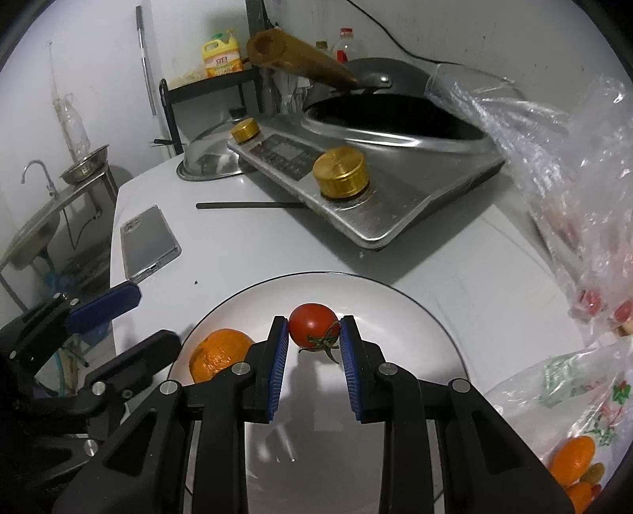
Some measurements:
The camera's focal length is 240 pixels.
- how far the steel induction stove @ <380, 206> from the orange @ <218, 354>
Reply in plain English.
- My estimate is 13.5 centimetres.
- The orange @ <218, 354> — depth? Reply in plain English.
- Its depth is about 11.4 centimetres.
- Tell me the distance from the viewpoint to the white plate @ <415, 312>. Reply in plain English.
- Looks like 14.1 centimetres.
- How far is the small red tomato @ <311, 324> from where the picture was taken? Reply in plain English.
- 11.5 centimetres.
